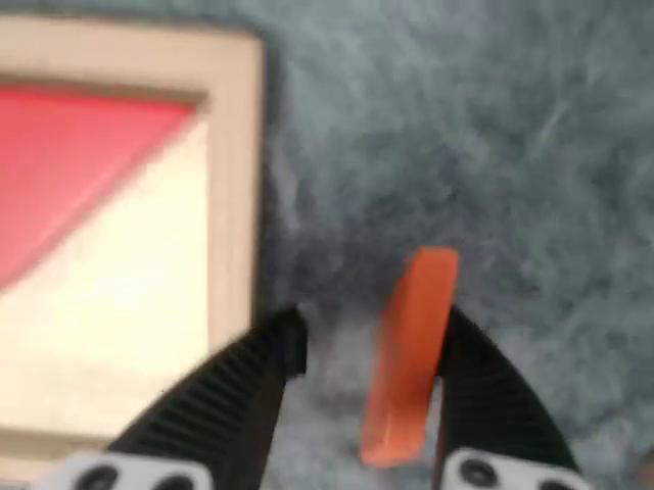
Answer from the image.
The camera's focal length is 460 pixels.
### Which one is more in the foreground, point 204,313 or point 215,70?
Point 215,70.

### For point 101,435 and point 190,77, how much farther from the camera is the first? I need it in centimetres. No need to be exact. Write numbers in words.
Four centimetres.

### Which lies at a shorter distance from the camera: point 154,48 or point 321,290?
Point 154,48.

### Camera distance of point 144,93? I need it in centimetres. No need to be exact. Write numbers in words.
Ten centimetres.

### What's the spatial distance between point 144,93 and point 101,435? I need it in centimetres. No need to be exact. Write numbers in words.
Ten centimetres.

